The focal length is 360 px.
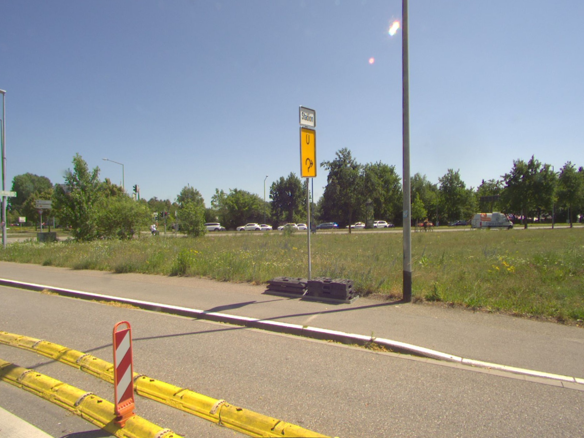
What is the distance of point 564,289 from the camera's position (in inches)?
275

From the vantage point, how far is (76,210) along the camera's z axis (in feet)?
76.7

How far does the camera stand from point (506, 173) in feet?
186

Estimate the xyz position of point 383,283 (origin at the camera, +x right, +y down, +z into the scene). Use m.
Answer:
(1.84, 1.24, 7.19)

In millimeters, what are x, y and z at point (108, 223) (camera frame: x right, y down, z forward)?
(-13300, 313, 25749)

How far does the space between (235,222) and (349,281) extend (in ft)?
223

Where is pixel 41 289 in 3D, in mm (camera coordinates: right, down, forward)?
(-6191, 1678, 8708)

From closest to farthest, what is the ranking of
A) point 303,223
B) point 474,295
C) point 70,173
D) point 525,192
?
point 474,295 < point 70,173 < point 525,192 < point 303,223

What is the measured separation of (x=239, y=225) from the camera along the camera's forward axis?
73.6m

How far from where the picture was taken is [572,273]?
888 centimetres

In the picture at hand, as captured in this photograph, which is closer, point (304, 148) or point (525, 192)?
point (304, 148)

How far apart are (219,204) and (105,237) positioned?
1794 inches

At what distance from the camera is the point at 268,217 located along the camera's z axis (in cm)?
7595

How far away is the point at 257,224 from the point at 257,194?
515 inches

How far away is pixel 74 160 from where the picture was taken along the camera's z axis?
23.8 m

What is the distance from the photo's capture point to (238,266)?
9097 millimetres

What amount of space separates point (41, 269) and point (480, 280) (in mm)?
12987

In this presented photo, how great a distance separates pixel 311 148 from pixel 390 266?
5.55 meters

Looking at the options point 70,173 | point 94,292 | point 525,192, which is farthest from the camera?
point 525,192

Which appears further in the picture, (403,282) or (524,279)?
(524,279)

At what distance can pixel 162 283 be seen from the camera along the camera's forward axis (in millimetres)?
8783

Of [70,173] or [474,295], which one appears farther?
[70,173]

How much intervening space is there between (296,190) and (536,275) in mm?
61332
